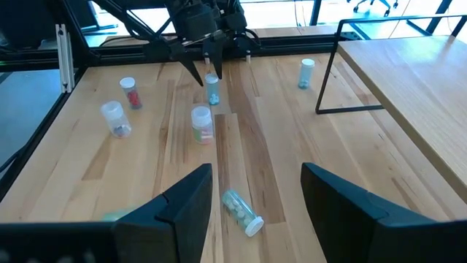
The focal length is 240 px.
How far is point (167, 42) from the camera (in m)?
0.385
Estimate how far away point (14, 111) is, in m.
0.471
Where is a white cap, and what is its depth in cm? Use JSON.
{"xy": [255, 226], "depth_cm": 29.8}
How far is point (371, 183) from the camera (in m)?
0.360
